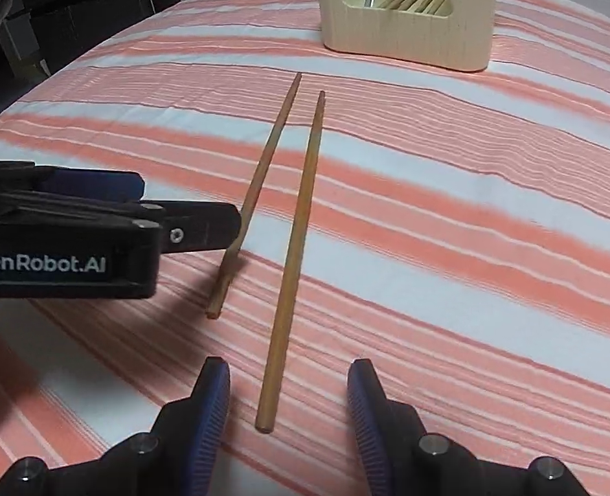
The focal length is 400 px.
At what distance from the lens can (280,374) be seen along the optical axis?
0.15m

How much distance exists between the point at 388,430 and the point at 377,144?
190 millimetres

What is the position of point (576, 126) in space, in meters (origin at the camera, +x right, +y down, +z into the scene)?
(0.209, -0.094, 0.244)

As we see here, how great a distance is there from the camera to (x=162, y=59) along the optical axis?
1.269 feet

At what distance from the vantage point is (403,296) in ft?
0.55

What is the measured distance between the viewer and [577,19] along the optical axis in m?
0.43

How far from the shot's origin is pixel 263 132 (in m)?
0.26

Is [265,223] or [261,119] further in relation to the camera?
[261,119]

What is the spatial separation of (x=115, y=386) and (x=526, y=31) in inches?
20.68

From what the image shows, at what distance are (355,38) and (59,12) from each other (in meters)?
1.39

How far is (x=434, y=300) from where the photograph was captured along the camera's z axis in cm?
16.6

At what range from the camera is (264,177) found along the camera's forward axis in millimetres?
228

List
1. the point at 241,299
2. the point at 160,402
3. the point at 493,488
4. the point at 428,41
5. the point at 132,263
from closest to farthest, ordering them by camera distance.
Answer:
the point at 493,488, the point at 132,263, the point at 160,402, the point at 241,299, the point at 428,41

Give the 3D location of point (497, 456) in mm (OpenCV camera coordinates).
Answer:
(71, 75, 119)

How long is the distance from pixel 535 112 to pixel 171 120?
28.2 centimetres

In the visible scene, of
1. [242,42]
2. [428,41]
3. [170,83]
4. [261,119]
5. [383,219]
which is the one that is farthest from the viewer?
[242,42]

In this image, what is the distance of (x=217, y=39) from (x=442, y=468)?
0.45 meters

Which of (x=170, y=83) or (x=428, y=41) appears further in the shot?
(x=170, y=83)

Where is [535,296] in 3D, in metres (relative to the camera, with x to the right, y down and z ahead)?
(0.106, 0.021, 0.161)

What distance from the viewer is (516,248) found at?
0.18m

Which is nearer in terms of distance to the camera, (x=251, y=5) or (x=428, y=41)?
(x=428, y=41)

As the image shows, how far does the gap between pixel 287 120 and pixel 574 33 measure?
1.432 ft

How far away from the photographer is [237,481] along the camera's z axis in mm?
122
